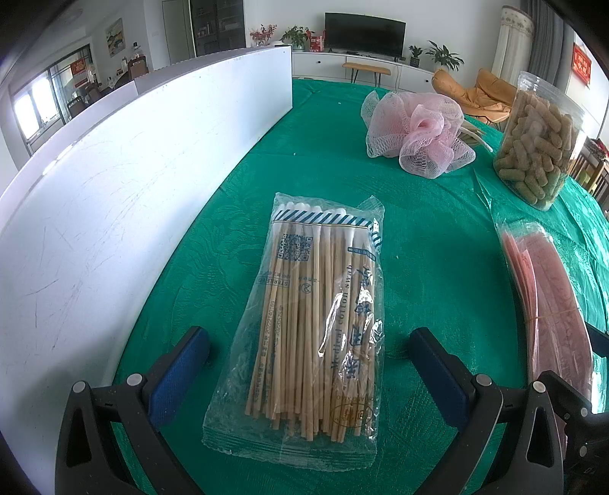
Depth order question: does point <262, 137> come after point <249, 237> going away from the camera? Answer yes or no.
yes
Can the camera see the green tablecloth right now? Answer yes or no.
yes
